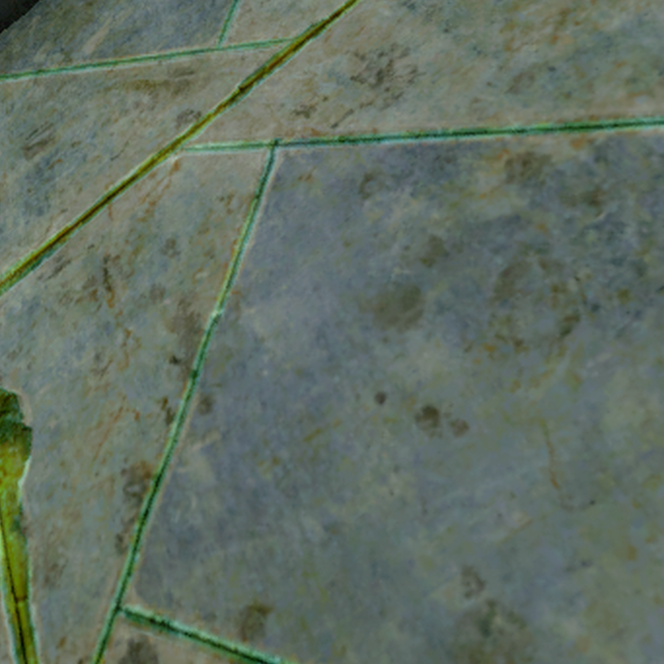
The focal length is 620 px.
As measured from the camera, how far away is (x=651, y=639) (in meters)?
0.48

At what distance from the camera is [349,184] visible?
2.80ft

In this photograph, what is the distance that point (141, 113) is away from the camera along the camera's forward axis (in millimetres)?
1123

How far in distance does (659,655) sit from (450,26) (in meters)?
0.82

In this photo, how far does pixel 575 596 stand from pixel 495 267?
1.17ft

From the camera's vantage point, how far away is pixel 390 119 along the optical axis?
0.88m

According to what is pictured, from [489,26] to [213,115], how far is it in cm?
44

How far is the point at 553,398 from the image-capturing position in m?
0.61

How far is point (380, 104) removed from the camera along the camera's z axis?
90cm

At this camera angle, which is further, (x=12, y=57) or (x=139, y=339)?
(x=12, y=57)

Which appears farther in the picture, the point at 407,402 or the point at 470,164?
the point at 470,164

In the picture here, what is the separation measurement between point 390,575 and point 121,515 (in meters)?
0.35

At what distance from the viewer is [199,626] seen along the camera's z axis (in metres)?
0.65

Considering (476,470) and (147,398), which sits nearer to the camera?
(476,470)

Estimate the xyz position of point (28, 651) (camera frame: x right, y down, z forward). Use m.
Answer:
(-0.36, 0.38, 0.72)

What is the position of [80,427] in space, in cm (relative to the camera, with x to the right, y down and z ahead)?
(-34, 13, 85)

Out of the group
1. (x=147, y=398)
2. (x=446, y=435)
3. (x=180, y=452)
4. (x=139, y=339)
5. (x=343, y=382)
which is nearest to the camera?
(x=446, y=435)

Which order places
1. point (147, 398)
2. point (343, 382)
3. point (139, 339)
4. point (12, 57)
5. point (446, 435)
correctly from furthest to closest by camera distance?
1. point (12, 57)
2. point (139, 339)
3. point (147, 398)
4. point (343, 382)
5. point (446, 435)

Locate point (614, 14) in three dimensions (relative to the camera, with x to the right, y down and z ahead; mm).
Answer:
(352, -389, 807)

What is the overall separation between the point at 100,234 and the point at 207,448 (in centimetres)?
45

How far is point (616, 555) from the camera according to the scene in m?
0.52

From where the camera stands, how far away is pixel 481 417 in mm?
630

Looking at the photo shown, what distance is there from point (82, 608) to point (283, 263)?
49 centimetres
